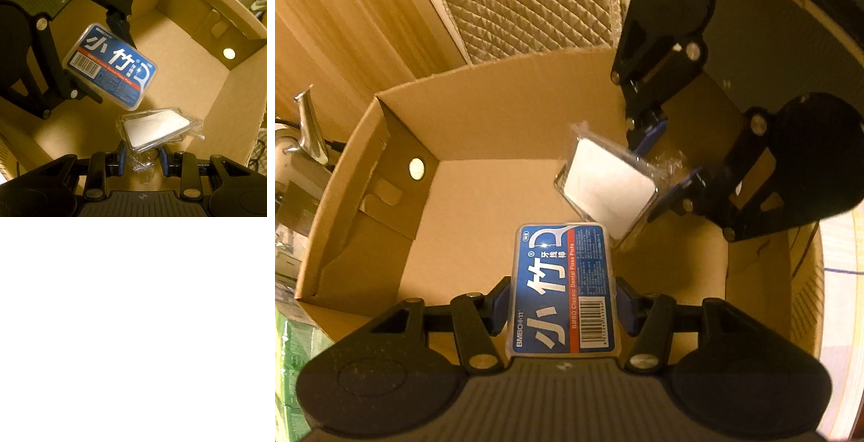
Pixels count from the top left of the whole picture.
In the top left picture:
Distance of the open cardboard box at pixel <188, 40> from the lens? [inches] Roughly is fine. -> Approximately 12 in.
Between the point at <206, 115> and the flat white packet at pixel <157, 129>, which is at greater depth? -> It's the point at <206, 115>.
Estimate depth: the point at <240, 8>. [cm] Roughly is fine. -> Close to 18 cm.
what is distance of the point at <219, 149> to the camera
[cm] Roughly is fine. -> I'd estimate 16 cm.
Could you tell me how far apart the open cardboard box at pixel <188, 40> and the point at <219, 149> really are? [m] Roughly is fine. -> ~0.23 m
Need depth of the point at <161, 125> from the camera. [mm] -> It's roughly 130 mm from the lens.
